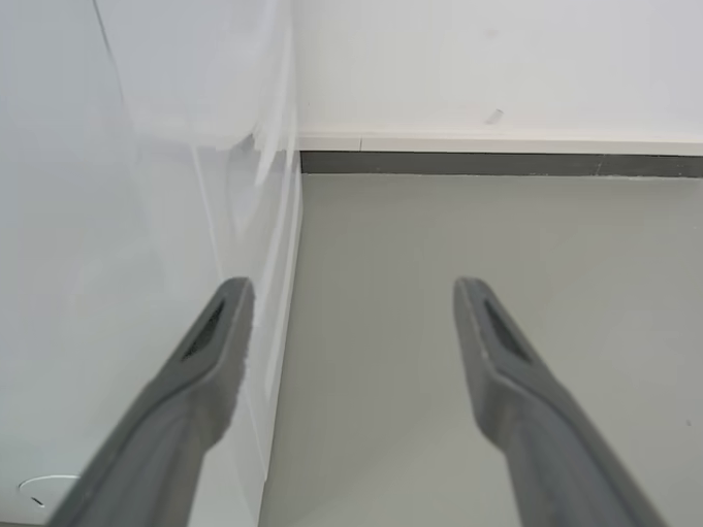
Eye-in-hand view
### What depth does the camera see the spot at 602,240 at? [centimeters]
74.6 centimetres.

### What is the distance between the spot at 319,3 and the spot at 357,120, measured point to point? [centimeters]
18.2 centimetres.

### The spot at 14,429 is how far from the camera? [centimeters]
29.9 centimetres.

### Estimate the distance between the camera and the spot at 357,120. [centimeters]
81.3 centimetres.

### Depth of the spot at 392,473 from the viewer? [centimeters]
49.2 centimetres.

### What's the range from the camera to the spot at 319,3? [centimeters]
69.4 centimetres.

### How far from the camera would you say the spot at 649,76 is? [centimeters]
73.7 centimetres.

